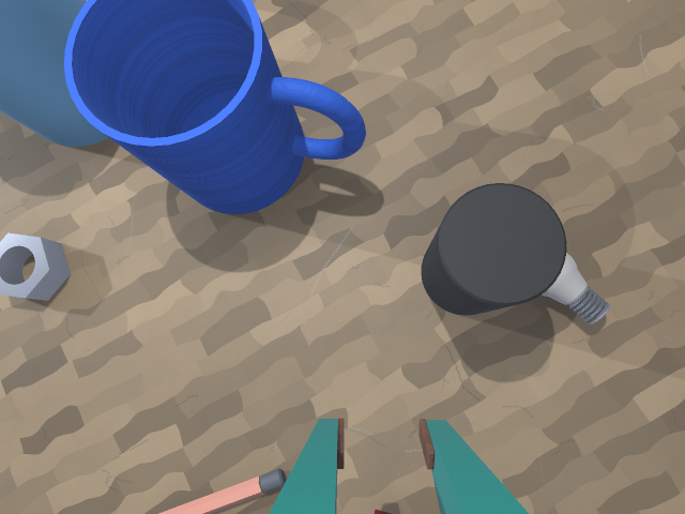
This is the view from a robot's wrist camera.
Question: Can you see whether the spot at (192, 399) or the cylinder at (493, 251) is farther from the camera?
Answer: The spot at (192, 399)

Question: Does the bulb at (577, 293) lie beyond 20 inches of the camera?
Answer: No

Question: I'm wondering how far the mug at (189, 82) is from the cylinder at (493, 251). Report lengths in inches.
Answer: 7.0 inches

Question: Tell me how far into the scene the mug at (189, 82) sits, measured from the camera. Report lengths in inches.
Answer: 9.7 inches

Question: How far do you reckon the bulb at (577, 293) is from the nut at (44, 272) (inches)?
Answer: 10.3 inches

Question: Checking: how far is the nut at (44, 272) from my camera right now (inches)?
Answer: 9.6 inches

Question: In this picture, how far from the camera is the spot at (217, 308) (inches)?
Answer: 9.8 inches

